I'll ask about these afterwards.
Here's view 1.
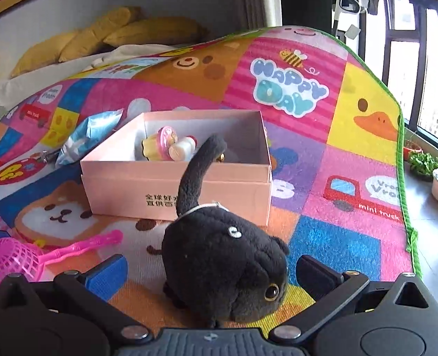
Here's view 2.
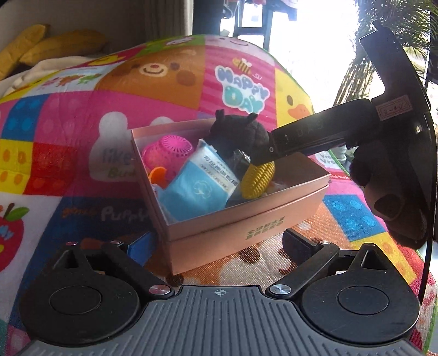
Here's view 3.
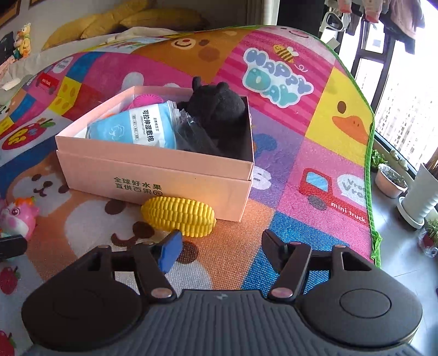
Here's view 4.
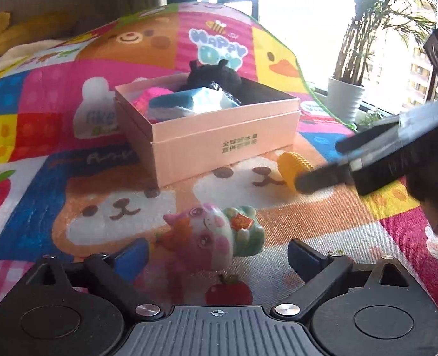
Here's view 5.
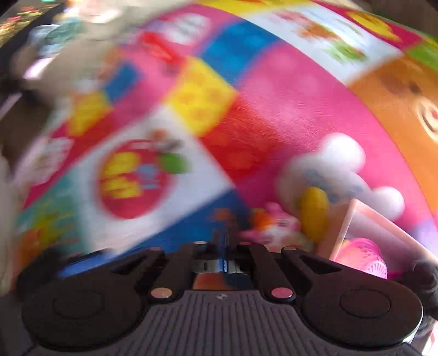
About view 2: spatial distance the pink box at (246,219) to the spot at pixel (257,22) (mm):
2891
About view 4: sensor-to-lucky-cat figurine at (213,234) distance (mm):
134
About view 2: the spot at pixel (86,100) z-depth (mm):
264
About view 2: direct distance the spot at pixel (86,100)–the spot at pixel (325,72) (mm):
2258
